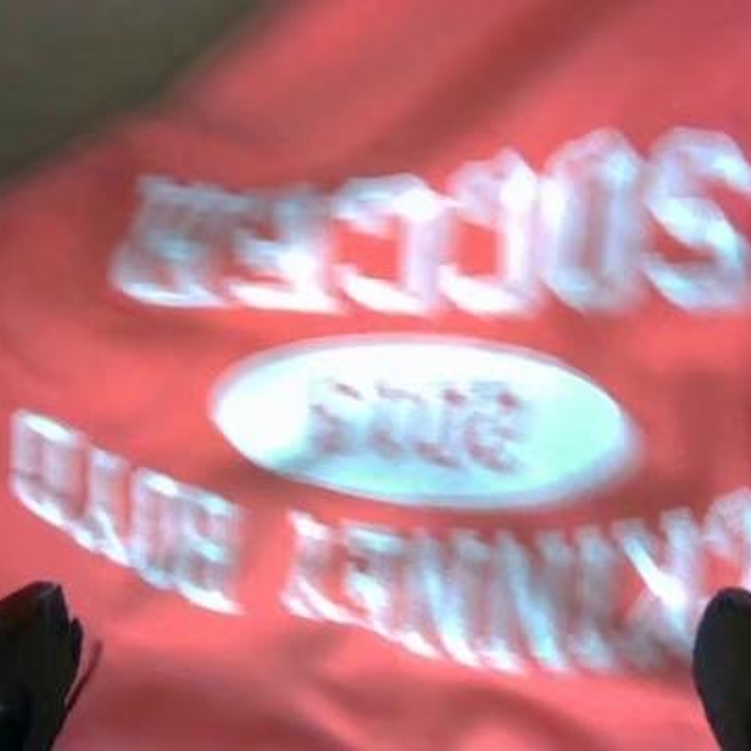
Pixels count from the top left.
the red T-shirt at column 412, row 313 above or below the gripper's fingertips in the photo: above
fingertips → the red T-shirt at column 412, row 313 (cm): 16.0
